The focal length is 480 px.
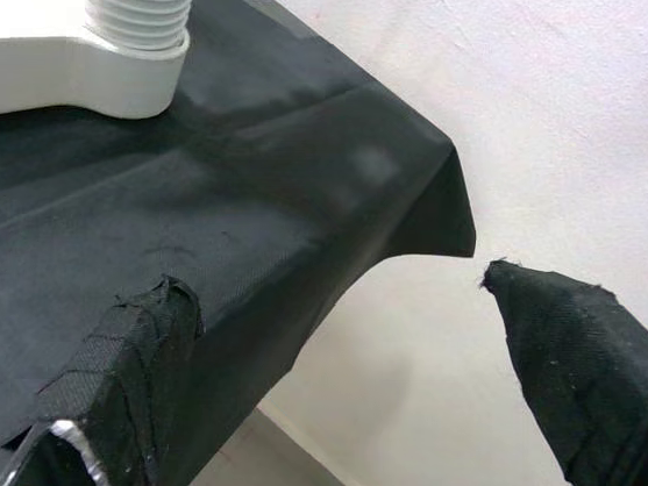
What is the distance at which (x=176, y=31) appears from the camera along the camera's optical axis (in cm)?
23.0

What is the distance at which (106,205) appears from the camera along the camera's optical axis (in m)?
0.209

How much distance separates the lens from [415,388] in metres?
0.638

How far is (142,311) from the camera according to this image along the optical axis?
0.082 m

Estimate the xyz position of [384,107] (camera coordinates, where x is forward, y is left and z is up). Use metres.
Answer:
(0.408, -0.052, 0.116)

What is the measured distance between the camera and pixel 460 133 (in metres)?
0.450

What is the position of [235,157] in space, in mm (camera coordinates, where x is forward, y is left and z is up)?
(274, 51, 49)

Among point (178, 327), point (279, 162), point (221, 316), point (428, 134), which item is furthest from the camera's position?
point (428, 134)

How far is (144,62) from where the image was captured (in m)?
0.228

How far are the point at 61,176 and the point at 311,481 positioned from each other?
0.778 m

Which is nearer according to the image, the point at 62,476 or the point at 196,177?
the point at 62,476

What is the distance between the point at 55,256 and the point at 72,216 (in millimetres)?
23

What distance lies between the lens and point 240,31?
37.7 centimetres

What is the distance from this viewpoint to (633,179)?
1.343 feet

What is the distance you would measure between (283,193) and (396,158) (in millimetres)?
127

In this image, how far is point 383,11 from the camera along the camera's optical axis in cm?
42.8

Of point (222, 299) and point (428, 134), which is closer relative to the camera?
point (222, 299)

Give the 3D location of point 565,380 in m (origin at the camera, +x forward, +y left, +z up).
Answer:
(0.079, -0.040, -0.023)

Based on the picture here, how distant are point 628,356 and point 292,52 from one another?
0.377m

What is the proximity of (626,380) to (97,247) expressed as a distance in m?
0.186

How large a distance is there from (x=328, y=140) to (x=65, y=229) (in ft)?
0.641

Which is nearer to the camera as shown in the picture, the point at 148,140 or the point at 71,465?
the point at 71,465

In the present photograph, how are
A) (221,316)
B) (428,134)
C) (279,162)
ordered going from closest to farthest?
(221,316)
(279,162)
(428,134)
